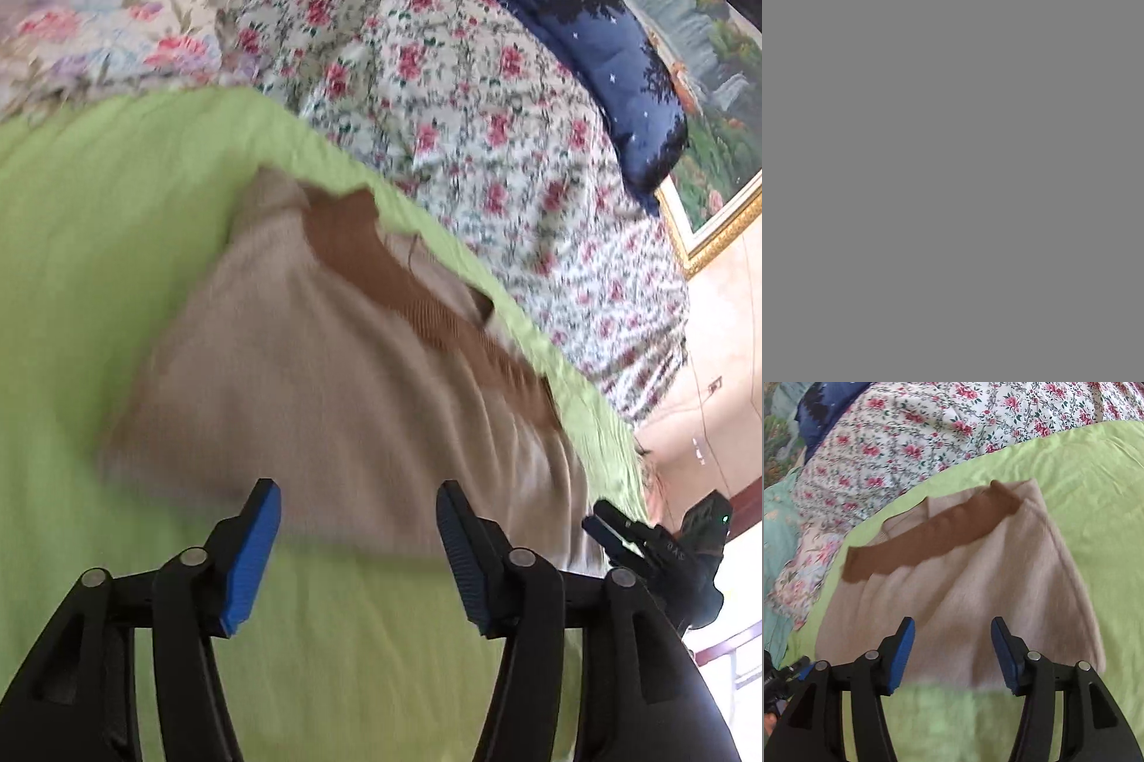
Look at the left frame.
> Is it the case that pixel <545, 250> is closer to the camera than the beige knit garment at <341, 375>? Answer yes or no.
no
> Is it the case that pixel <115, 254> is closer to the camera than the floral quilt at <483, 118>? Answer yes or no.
yes
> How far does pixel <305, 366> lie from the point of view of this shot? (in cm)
approximately 18.0 cm
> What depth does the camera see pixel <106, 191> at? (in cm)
approximately 16.0 cm
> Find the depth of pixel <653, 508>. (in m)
approximately 1.388 m
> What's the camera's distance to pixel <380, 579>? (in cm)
approximately 15.9 cm
